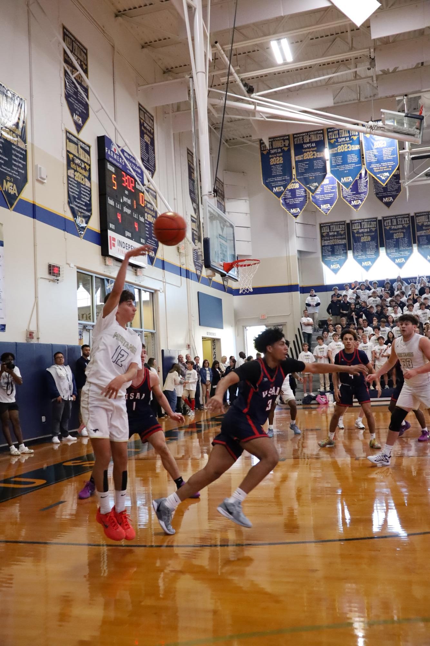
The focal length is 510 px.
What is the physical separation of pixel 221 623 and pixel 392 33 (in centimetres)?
1378

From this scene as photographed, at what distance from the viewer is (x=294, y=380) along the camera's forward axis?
10.6 metres

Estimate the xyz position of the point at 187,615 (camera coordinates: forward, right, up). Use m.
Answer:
(2.50, -0.13, -1.42)

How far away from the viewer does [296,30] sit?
13.3 meters

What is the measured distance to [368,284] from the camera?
21844 mm

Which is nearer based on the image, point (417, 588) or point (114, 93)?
point (417, 588)

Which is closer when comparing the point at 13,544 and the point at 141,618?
the point at 141,618

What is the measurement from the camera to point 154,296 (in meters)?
14.9

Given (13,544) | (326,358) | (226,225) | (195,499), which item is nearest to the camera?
(13,544)

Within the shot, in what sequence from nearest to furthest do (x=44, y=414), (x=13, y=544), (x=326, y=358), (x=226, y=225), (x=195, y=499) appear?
(x=13, y=544)
(x=195, y=499)
(x=44, y=414)
(x=226, y=225)
(x=326, y=358)

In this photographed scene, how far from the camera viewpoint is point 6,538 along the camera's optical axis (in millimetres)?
3850

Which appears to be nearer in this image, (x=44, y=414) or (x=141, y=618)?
(x=141, y=618)

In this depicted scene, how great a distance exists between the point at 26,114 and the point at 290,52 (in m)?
7.99

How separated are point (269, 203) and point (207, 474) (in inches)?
793

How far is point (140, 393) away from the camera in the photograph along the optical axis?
4.80 metres

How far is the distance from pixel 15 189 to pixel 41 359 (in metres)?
3.09

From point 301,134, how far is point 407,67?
521 centimetres

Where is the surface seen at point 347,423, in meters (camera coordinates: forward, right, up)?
(10.31, 2.65, -2.00)

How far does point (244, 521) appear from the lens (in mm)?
3705

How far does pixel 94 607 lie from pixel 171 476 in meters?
2.21

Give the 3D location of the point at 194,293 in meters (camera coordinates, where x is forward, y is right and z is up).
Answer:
(17.88, -0.70, 1.03)

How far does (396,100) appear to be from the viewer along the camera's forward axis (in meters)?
17.1

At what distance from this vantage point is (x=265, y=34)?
49.2 feet
